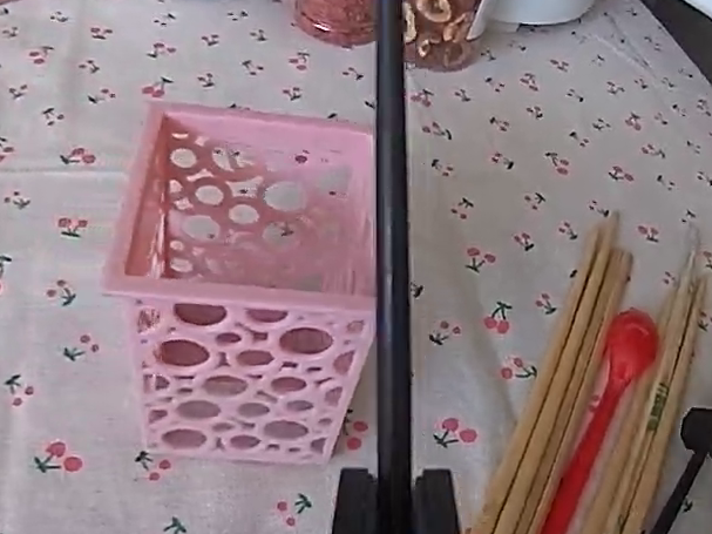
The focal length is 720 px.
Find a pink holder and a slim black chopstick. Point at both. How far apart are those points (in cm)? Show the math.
Pink holder: pixel (238, 263), depth ~ 25.9 cm
Slim black chopstick: pixel (675, 501), depth ~ 28.1 cm
Offset in the image plane ~ 20.1 cm
Depth offset = 28.1 - 25.9 = 2.2 cm
Distance = sqrt(offset in the image plane**2 + depth offset**2) = sqrt(20.1**2 + 2.2**2) = 20.2 cm
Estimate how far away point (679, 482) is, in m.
0.288
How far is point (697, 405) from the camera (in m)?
0.319
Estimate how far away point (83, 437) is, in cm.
24.3
